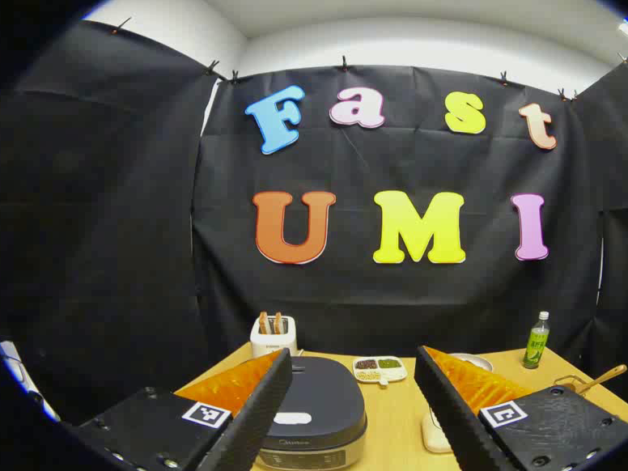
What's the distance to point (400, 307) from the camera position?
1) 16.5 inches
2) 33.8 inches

2

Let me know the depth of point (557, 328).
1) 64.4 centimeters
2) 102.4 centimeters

1

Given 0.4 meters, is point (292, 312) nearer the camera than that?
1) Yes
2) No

2

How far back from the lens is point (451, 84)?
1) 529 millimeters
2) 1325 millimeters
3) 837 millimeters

3

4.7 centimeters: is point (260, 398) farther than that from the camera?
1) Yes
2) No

1

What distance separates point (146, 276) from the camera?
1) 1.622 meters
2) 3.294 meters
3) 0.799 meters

3

